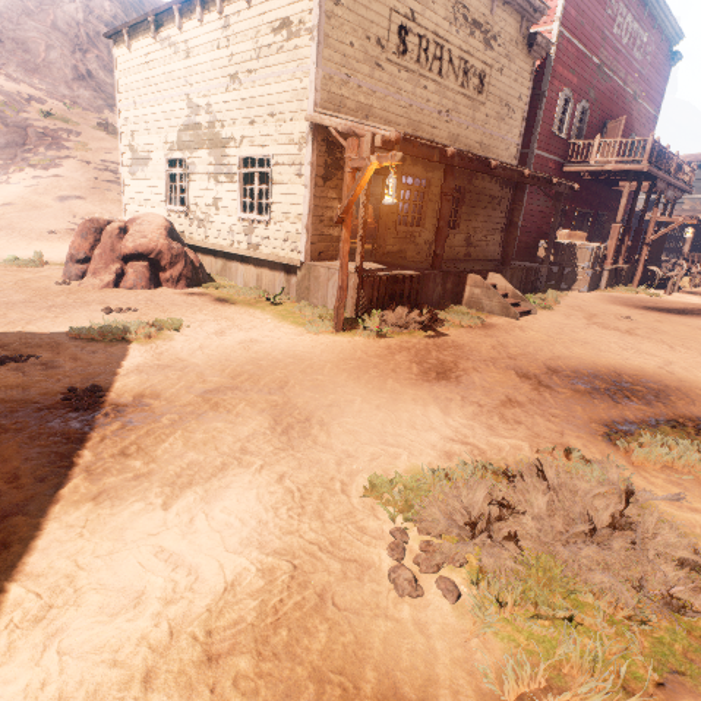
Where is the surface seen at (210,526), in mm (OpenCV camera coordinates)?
(-990, 1241, 3203)

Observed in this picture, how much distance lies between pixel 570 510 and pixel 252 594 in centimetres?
222

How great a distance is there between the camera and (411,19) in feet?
38.8

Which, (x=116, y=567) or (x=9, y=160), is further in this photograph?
(x=9, y=160)

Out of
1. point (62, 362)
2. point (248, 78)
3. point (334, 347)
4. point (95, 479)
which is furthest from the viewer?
point (248, 78)

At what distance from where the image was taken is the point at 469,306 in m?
12.8

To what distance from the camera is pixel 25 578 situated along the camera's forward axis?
2578 millimetres

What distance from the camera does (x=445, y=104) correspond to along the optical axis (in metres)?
13.6

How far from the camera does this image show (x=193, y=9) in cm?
1265

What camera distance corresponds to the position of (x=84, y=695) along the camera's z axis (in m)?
1.96

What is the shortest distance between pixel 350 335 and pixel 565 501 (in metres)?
5.92

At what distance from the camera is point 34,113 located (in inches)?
1313

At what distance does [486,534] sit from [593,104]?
2413 centimetres

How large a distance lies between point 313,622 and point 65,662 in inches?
47.7

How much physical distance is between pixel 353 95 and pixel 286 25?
1.98 meters

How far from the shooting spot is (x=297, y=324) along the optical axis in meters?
9.37

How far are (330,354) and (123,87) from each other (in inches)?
559

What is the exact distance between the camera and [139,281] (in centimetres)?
1148

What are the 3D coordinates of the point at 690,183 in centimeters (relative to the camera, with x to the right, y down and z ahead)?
(1771, -863, 2556)

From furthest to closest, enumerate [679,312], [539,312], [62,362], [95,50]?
1. [95,50]
2. [679,312]
3. [539,312]
4. [62,362]

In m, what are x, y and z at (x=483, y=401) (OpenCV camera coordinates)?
(1.74, 0.69, 6.18)

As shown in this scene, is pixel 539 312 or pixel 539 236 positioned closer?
pixel 539 312
